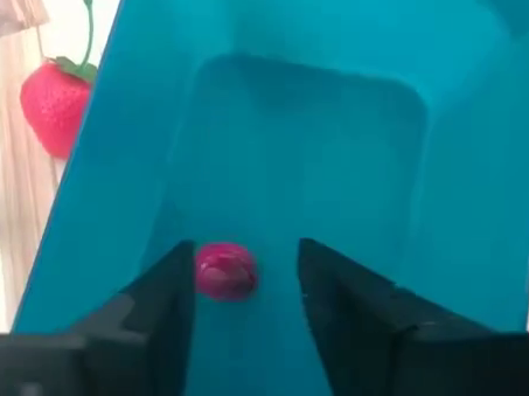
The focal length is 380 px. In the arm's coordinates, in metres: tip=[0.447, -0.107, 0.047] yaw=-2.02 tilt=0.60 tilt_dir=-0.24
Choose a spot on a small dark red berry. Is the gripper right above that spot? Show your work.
Small dark red berry: at (225, 271)
Spot straight below the gripper: (253, 258)
Offset right in the image ~ -0.011 m
Offset up in the image ~ -0.005 m
Image right, in the arm's axes = (cos(yaw), sin(yaw)) = (cos(-2.02), sin(-2.02)) = (-0.434, -0.901)
Image up, in the arm's axes = (-sin(yaw), cos(yaw)) = (0.901, -0.434)
Move = offset right * image right + offset up * image up = -0.011 * (-0.434, -0.901) + (-0.005) * (0.901, -0.434) = (0.000, 0.012) m
Goal = tip + move = (0.447, -0.107) + (0.000, 0.012) = (0.447, -0.095) m
Distance to move = sqrt(0.000**2 + 0.012**2) = 0.012 m
Lined up (within 0.02 m)? 0.012 < 0.02, so yes
